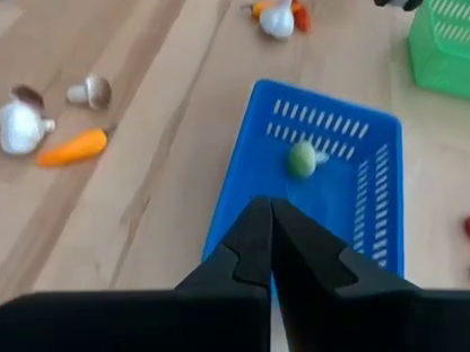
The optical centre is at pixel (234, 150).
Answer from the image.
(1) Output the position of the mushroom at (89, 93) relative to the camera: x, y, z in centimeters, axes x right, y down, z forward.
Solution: (-11.5, -4.7, 29.1)
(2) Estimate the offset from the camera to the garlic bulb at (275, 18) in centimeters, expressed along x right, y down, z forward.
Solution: (4.0, -13.6, 37.5)
